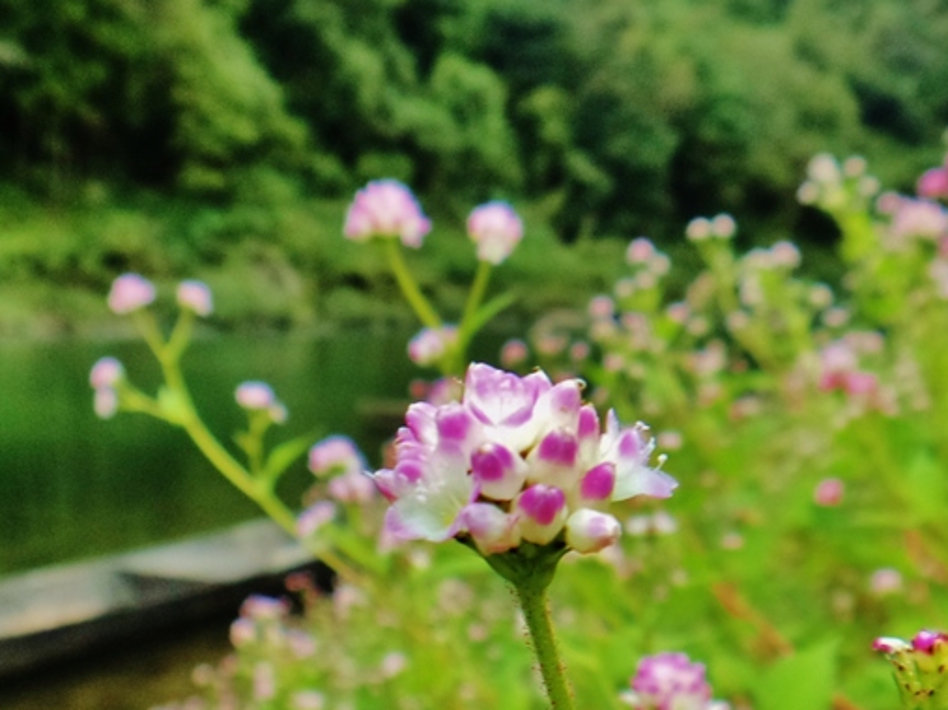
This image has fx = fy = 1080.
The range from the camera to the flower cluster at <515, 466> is 2 inches.
